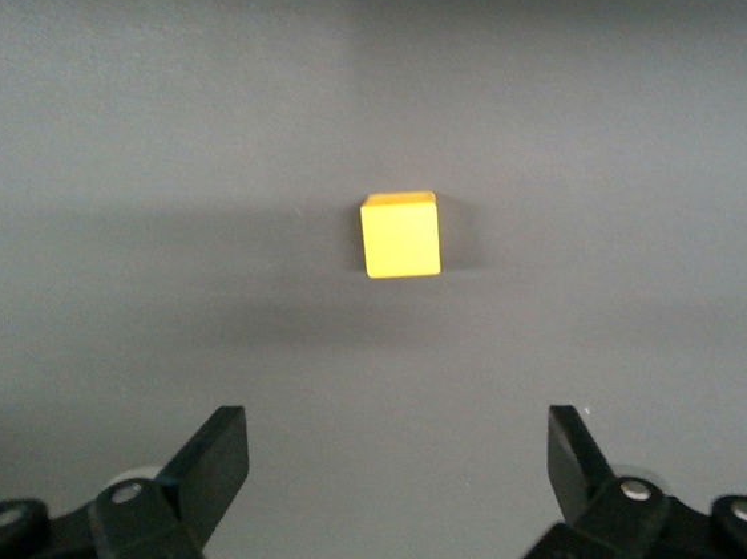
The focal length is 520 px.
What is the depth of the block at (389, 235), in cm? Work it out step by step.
Physical size ~ 5.0 cm
Opposite edges: (363, 237), (437, 232)
Size in pixels = sqrt((437 - 363)**2 + (237 - 232)**2) = 74 px
Distance from the camera = focal length * physical size / size in pixels = 520 * 5.0 / 74 = 35.1 cm
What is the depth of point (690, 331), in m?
0.423
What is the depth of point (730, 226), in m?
0.400
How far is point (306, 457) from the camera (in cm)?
45.3
